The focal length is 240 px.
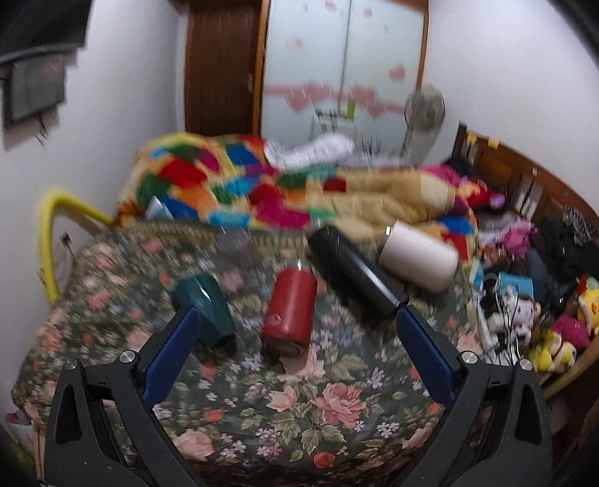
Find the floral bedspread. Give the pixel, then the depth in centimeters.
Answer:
(297, 407), 22.2 centimeters

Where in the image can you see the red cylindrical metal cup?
(289, 316)

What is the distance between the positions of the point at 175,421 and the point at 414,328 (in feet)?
0.89

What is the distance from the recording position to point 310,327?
0.892 feet

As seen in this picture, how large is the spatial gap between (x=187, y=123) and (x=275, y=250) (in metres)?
2.68

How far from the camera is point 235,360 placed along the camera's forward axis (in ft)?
0.86

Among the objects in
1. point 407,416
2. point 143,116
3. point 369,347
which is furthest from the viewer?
point 143,116

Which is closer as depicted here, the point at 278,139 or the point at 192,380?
the point at 192,380

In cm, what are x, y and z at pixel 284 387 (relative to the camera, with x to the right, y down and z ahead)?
(-1.7, 17.0, 24.0)

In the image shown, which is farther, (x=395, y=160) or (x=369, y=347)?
(x=395, y=160)

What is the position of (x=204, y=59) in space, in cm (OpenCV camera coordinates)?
(-104.4, -201.9, 185.0)

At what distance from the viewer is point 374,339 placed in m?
0.30

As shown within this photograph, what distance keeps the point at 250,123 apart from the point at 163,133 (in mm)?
982

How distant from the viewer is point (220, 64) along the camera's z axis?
1916mm

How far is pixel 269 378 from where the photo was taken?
0.25 meters

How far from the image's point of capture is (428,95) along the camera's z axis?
1.35 m

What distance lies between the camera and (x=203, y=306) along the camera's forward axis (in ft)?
0.83

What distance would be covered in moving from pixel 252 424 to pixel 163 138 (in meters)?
1.06

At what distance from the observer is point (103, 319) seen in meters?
0.28
